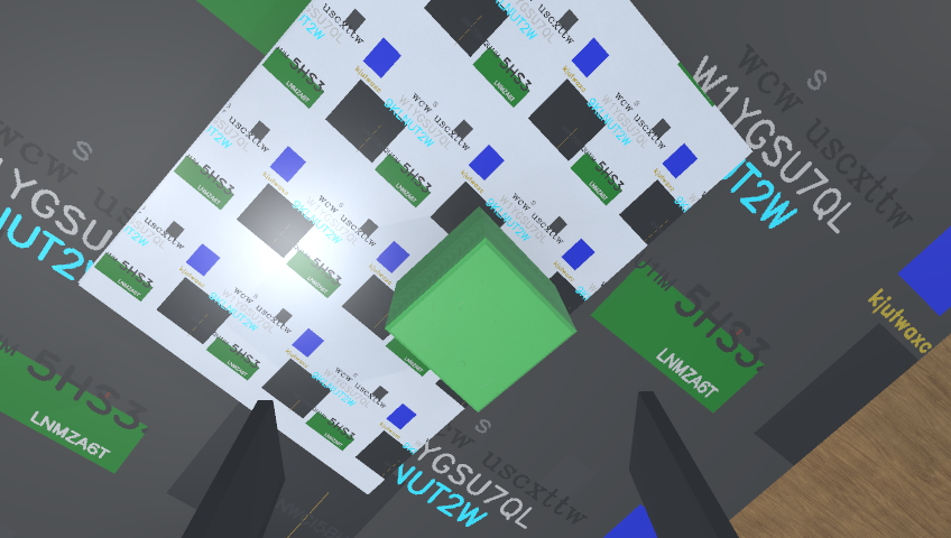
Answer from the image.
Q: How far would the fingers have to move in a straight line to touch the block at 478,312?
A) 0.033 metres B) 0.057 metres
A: B
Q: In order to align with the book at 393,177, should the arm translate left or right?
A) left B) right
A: A
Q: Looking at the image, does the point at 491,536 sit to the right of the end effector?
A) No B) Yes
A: B
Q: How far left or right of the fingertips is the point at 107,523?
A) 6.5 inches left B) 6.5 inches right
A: A
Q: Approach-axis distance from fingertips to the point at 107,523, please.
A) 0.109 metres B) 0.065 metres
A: A
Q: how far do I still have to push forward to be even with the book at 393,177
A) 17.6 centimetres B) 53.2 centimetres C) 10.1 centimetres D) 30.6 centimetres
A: C
